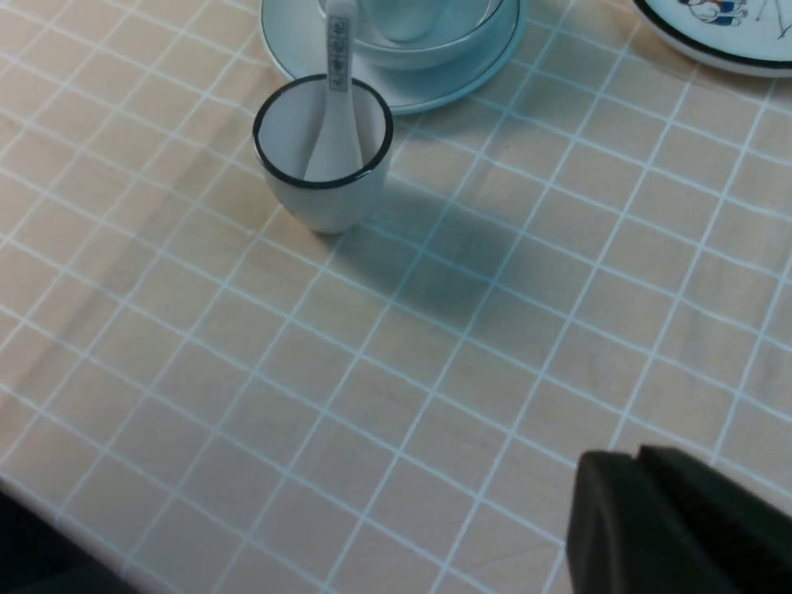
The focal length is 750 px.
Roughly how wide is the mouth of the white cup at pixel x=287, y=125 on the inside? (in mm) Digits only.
69

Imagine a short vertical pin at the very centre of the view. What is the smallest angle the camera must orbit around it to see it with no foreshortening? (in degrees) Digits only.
64

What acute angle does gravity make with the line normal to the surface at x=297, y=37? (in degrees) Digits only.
15

